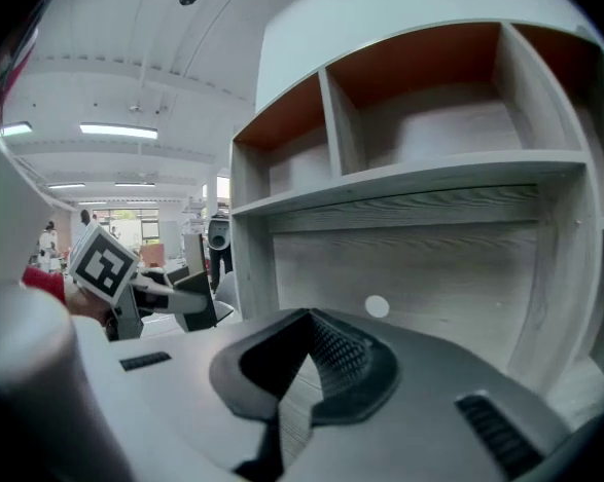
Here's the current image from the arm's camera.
pixel (x=371, y=123) observed depth: 9.3 inches
pixel (x=321, y=126) → pixel (x=209, y=179) length: 159.7 inches
more distant: pixel (x=261, y=161) or pixel (x=206, y=141): pixel (x=206, y=141)
farther one between pixel (x=321, y=126) and pixel (x=386, y=219): pixel (x=321, y=126)
